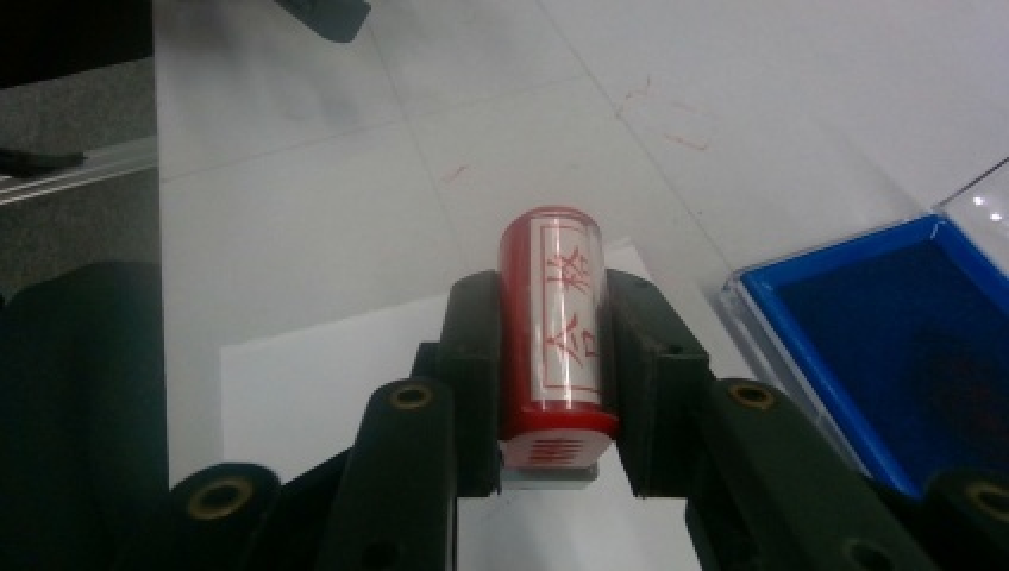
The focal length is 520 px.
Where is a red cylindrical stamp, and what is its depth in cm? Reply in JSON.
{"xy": [558, 419], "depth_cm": 8.1}
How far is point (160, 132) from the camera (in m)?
0.228
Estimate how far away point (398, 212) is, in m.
0.206
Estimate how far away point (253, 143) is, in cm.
22.4
